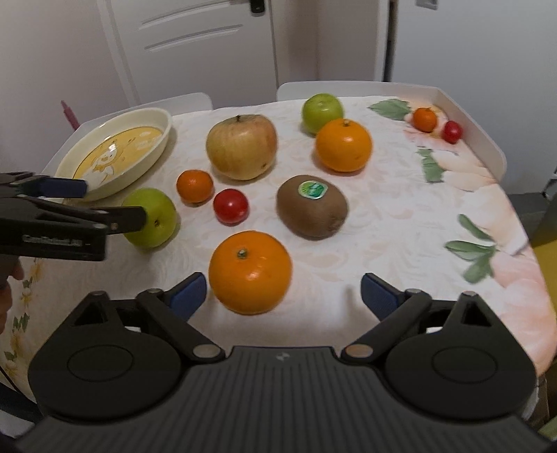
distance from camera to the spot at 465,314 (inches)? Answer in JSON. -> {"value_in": 2.7}
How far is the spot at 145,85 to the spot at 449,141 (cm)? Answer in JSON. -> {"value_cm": 136.6}
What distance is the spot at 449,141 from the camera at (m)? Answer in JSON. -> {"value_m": 0.294}
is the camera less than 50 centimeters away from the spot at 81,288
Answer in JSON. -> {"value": true}
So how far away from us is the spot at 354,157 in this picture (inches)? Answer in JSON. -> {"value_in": 9.5}
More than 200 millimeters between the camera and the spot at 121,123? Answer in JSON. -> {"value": true}
